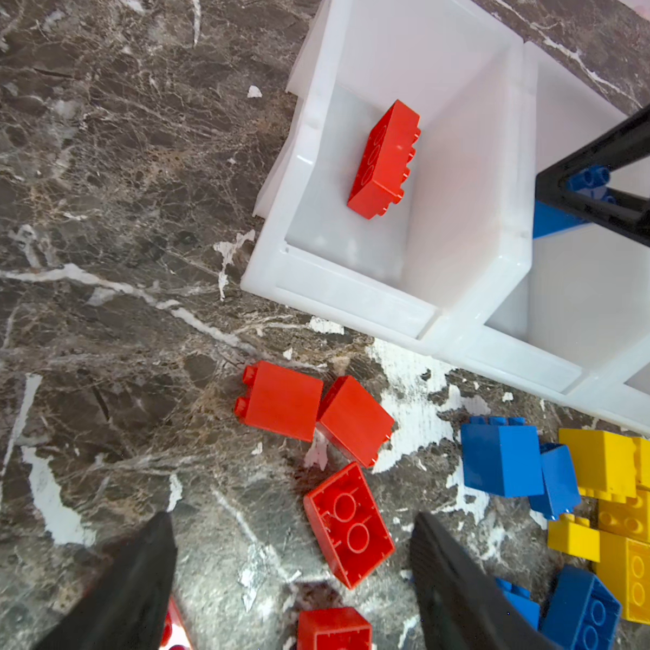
Input: Give me the width of the long studded red lego at pixel [356, 423], please. Answer in a sentence.
Output: The long studded red lego at pixel [356, 423] measures 4.2 cm across.
Input: Compute the depth of the long studded red lego at pixel [356, 423] in camera coordinates. Answer in a sentence.
Output: As far as I can tell, the long studded red lego at pixel [356, 423] is 20.6 cm from the camera.
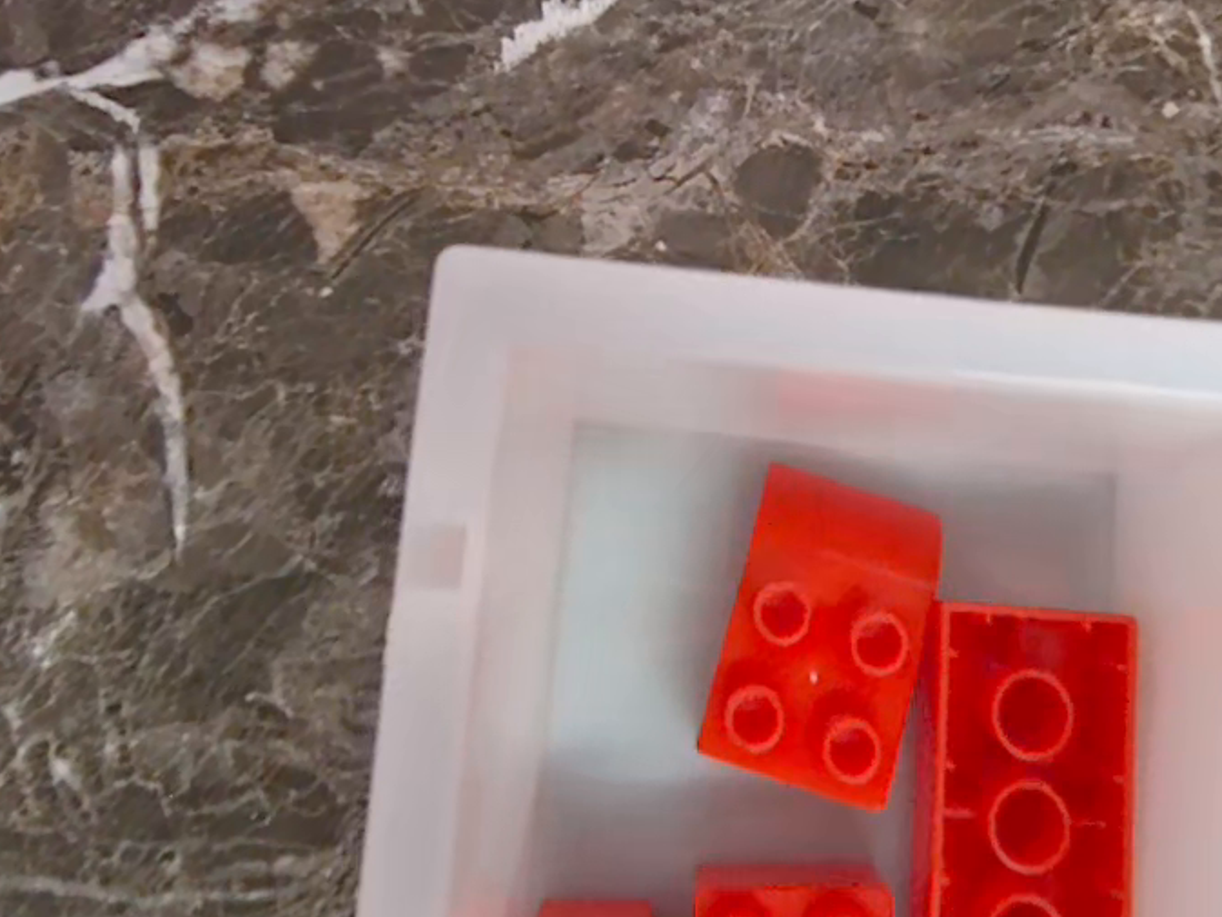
Input: Give me the width of the red lego at pixel [821, 650], please. Answer in a sentence.
Output: The red lego at pixel [821, 650] measures 3.1 cm across.
Input: Compute the depth of the red lego at pixel [821, 650] in camera coordinates. Answer in a sentence.
Output: As far as I can tell, the red lego at pixel [821, 650] is 20.1 cm from the camera.
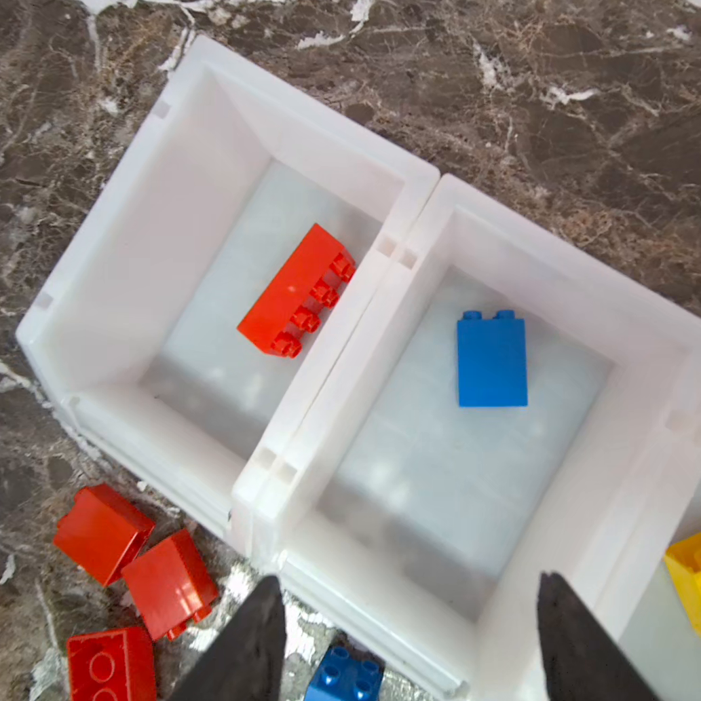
Input: Give me the width of the blue brick at pixel [490, 363], please. Answer in a sentence.
Output: The blue brick at pixel [490, 363] measures 3.1 cm across.
Input: Compute the depth of the blue brick at pixel [490, 363] in camera coordinates. Answer in a sentence.
Output: As far as I can tell, the blue brick at pixel [490, 363] is 21.2 cm from the camera.
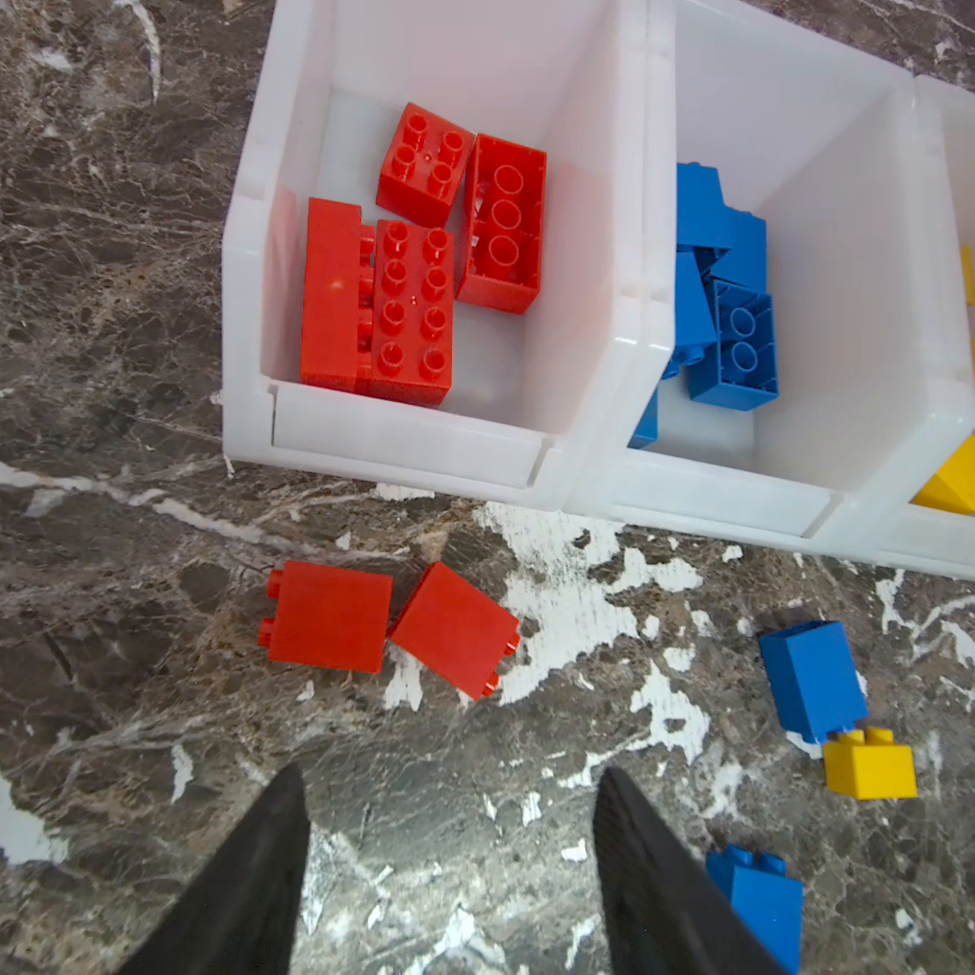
Input: Compute the depth of the small yellow brick at pixel [871, 769] in camera coordinates. Answer in a sentence.
Output: As far as I can tell, the small yellow brick at pixel [871, 769] is 23.0 cm from the camera.
